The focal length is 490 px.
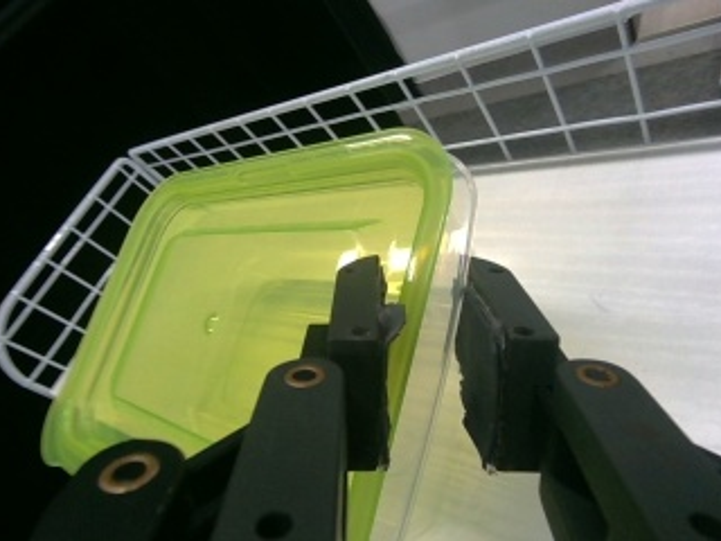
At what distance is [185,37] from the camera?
1223mm

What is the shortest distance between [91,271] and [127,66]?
0.478m

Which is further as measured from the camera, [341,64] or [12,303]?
[341,64]

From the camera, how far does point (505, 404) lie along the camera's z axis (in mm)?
75

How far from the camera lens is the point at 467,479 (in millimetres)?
131

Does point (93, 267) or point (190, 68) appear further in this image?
point (190, 68)

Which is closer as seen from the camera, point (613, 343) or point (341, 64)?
point (613, 343)

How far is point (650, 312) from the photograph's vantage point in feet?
0.424

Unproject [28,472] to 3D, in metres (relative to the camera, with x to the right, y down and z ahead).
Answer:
(-0.724, 0.441, 1.088)

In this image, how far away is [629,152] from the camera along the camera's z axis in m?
0.163

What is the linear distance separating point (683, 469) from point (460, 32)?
1845 millimetres

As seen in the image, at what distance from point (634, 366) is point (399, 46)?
1.842 meters

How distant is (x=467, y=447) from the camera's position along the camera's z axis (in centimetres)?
13.6

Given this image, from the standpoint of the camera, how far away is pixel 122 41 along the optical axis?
112.7cm

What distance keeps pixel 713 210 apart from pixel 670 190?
0.048 feet

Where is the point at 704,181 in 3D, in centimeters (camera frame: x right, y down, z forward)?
(10.2, -2.6, 14.1)

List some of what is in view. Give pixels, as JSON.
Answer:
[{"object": "white wire basket", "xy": [577, 68]}, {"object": "lime-green rectangular container", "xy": [239, 305]}]

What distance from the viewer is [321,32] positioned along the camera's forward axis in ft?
3.975
